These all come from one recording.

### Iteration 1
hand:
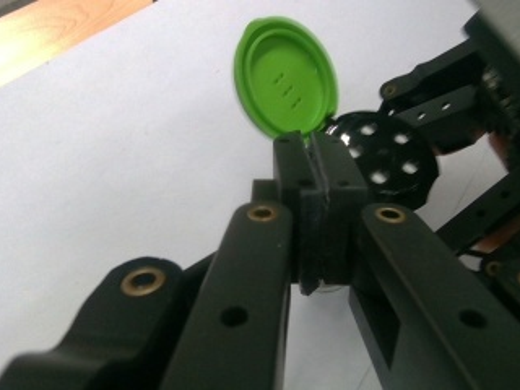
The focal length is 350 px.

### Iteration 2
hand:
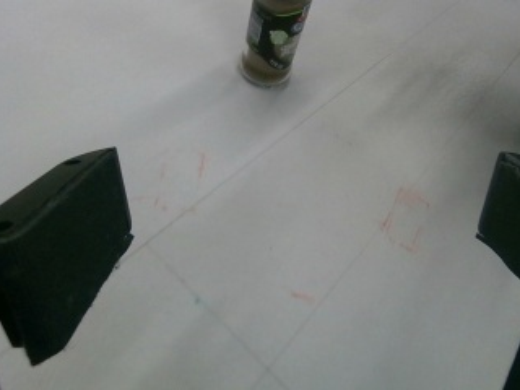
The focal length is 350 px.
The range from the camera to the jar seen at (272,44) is 237 millimeters.
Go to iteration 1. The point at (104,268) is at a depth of 197 millimeters.
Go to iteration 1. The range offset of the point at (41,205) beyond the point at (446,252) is 149 millimeters.
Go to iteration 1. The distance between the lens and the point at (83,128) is 243 millimeters.
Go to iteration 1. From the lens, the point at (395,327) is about 74 millimeters away.
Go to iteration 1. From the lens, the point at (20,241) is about 203 millimeters away.
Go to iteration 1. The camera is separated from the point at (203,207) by 218 millimeters.
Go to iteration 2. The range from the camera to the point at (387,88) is 300 millimeters.
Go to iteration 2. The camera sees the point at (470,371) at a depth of 192 millimeters.
